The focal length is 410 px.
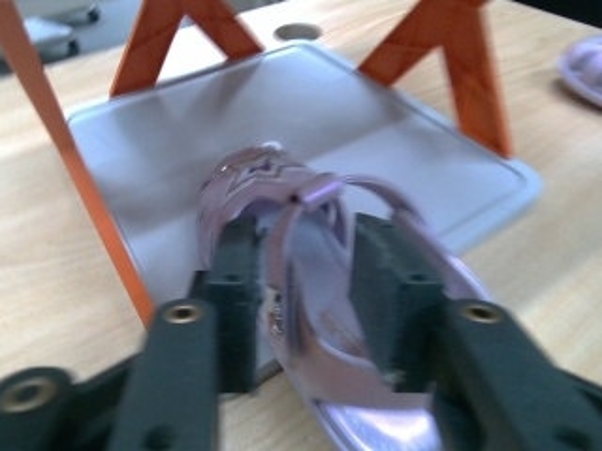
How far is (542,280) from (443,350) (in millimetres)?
178

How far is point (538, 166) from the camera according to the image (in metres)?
0.285

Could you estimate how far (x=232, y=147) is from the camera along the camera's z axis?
0.277 m

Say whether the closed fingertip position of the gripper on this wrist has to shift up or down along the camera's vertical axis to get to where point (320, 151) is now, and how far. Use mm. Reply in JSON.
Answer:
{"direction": "up", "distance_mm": 58}

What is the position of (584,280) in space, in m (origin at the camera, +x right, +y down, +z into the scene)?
(0.145, 0.029, 0.222)

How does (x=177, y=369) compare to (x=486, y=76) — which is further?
(x=486, y=76)

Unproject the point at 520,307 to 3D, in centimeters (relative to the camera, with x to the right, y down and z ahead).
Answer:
(10.7, 4.0, 21.0)

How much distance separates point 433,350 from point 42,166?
0.955 feet

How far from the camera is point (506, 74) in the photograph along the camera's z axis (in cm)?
37.1

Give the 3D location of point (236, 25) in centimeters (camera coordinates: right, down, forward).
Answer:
(-5.5, -16.8, 33.8)

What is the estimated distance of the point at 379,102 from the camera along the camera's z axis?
1.043 feet

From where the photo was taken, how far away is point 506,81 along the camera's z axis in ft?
1.188

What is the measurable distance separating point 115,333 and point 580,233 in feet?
0.843

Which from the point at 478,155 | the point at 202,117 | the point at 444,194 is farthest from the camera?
the point at 202,117

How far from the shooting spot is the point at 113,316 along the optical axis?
19.6 centimetres

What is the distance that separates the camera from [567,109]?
0.333 metres

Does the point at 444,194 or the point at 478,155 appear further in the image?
the point at 478,155

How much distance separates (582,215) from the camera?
0.836 feet

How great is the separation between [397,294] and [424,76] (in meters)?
0.335

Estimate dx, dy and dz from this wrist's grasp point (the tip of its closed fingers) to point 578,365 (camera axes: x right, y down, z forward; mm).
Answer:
(123, 54, 77)

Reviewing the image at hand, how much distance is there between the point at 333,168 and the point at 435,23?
11.3cm

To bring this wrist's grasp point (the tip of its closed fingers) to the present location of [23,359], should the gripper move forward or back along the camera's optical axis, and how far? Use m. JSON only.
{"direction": "forward", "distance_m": 0.064}

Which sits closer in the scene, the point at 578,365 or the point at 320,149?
the point at 578,365

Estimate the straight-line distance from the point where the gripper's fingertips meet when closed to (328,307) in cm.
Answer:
5.2

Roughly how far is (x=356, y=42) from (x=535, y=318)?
0.313 meters

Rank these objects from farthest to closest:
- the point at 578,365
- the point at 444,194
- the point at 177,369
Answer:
the point at 444,194
the point at 578,365
the point at 177,369

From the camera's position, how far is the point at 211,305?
0.071 m
